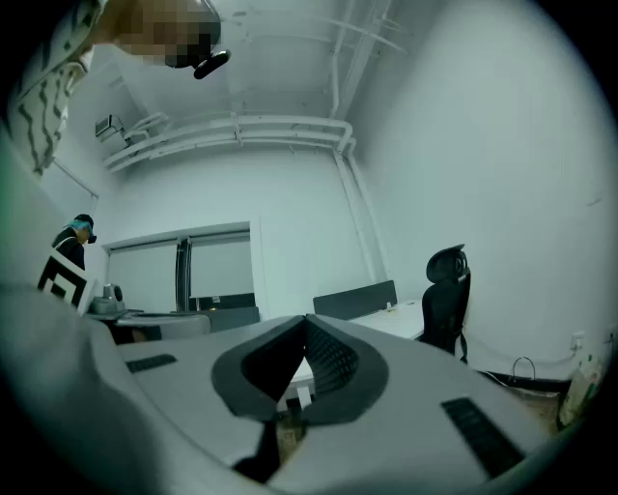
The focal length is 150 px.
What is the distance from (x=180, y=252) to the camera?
122.4 centimetres

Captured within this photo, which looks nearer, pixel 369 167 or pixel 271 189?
pixel 271 189

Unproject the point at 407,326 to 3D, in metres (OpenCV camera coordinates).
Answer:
(0.584, 0.480, 0.703)

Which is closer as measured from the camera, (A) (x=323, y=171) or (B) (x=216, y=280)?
(B) (x=216, y=280)

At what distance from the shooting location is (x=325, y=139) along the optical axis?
155.2 centimetres

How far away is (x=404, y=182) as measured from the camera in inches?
47.64

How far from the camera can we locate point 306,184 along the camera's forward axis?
1.550 meters

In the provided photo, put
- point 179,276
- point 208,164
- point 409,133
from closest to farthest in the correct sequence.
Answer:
point 409,133, point 179,276, point 208,164

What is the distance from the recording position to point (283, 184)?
149.6 cm

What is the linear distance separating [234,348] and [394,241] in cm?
162.5

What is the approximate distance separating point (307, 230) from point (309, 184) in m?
0.564

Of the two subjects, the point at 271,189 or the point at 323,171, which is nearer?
the point at 271,189

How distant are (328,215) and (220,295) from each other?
1.315 metres

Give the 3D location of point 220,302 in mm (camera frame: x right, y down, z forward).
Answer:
(-807, 530, 1193)

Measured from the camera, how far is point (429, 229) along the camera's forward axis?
1033 millimetres

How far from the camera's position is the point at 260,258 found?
3.977 ft

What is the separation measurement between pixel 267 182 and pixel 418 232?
1.563 m

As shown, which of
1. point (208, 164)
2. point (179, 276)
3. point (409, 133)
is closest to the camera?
point (409, 133)

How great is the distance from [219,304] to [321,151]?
214.5 centimetres

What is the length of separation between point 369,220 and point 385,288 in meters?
0.730

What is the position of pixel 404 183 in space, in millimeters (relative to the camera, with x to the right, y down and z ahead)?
(935, -600, 1216)

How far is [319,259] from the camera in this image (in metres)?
1.325

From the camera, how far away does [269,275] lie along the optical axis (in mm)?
1197
